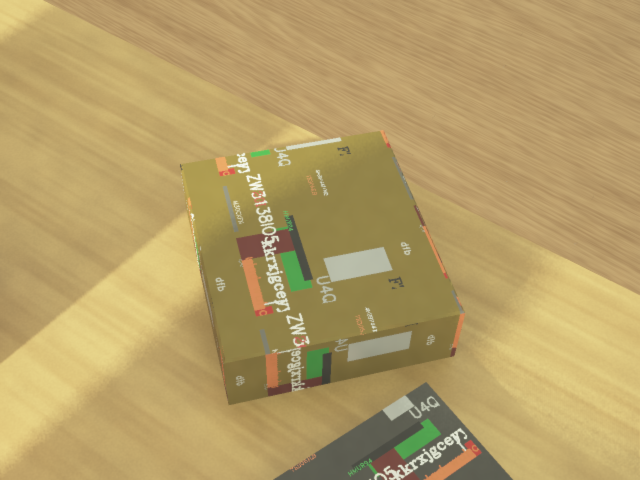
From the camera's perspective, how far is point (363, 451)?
0.849ft

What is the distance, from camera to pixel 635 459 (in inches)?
10.86

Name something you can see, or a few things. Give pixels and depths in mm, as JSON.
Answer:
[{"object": "box", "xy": [316, 266], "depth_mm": 289}]

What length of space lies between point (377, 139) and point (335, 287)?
0.238 feet

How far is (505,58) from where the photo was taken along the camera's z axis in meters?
1.383

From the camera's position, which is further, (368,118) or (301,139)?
(368,118)

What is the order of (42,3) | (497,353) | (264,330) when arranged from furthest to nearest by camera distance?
(42,3) > (497,353) > (264,330)

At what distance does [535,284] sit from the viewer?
0.320m

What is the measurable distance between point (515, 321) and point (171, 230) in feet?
0.438

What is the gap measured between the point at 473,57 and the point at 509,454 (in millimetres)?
1178

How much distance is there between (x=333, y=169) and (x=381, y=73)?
1065 mm

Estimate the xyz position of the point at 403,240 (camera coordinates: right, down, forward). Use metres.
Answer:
(0.029, 0.000, 0.297)

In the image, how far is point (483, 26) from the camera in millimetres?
1436

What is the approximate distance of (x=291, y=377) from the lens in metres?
0.282

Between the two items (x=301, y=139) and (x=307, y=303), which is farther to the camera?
(x=301, y=139)

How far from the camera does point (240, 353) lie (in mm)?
267

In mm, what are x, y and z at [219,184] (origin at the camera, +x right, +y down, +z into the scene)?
(-36, -20, 313)

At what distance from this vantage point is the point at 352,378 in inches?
11.55
